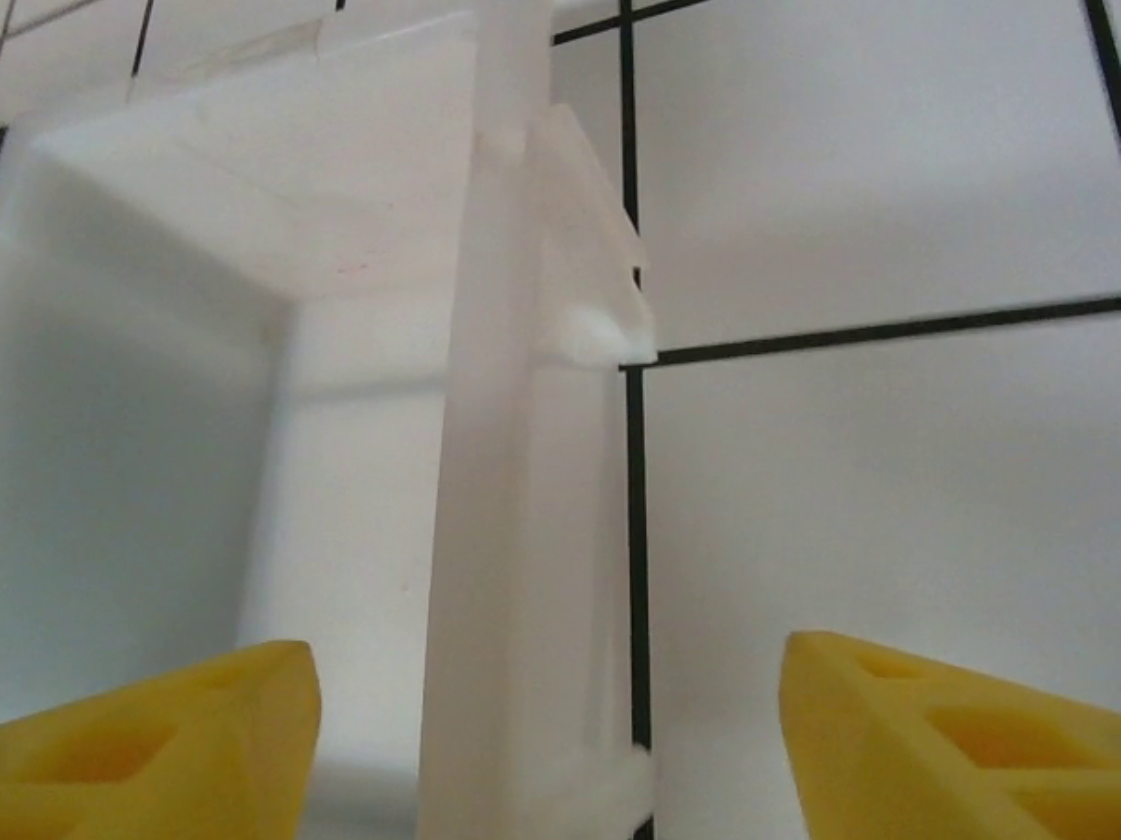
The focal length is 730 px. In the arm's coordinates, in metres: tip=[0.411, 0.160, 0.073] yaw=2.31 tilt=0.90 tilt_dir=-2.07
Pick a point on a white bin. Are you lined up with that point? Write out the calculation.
White bin: pixel (298, 314)
Going straight down, the gripper lands at: (545, 675)
Gap right in the image ≈ -0.096 m
Gap up in the image ≈ 0.100 m
Image right, in the arm's axes = (cos(yaw), sin(yaw)) = (cos(2.31), sin(2.31)) = (-0.674, 0.739)
Image up, in the arm's axes = (-sin(yaw), cos(yaw)) = (-0.739, -0.674)
Move = gap right × image right + gap up × image up = -0.096 × (-0.674, 0.739) + 0.100 × (-0.739, -0.674) = (-0.009, -0.138) m
New position = tip + move = (0.411, 0.160) + (-0.009, -0.138) = (0.402, 0.022) m
Distance to move = √((-0.009)² + (-0.138)²) = 0.138 m
Lined up (within 0.02 m)? 0.138 ≥ 0.02, so no
